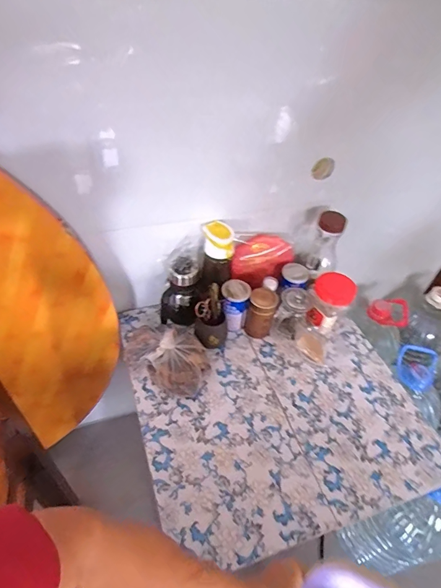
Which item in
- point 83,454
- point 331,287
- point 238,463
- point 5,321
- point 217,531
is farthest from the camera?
point 83,454

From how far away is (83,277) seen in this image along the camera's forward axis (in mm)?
789

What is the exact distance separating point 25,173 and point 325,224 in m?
0.655

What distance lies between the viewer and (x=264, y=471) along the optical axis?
0.727 m

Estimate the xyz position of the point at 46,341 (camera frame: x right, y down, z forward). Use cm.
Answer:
(-40.1, 10.9, 87.2)

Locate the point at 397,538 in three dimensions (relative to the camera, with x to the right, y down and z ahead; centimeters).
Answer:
(40.4, 55.6, 86.4)

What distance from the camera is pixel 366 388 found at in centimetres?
86.8

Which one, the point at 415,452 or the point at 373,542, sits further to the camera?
the point at 373,542

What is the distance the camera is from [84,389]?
100.4 cm

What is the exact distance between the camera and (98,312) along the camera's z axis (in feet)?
2.814

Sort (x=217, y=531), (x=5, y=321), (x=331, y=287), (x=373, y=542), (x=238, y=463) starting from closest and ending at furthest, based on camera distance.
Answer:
(x=217, y=531) < (x=238, y=463) < (x=5, y=321) < (x=331, y=287) < (x=373, y=542)

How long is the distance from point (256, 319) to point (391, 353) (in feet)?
1.739

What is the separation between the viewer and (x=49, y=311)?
2.693 ft

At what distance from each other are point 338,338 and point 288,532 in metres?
0.464

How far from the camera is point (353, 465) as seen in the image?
0.746 metres

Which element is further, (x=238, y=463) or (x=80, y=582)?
(x=238, y=463)

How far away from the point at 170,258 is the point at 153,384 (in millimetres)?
286

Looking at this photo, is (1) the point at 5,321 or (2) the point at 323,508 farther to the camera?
(1) the point at 5,321

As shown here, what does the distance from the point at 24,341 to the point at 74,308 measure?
0.147m

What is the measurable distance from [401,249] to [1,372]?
1187 millimetres

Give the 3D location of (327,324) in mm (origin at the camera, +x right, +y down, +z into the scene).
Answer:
(262, 75, 925)

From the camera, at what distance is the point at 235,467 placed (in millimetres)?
731

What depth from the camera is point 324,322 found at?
3.020ft
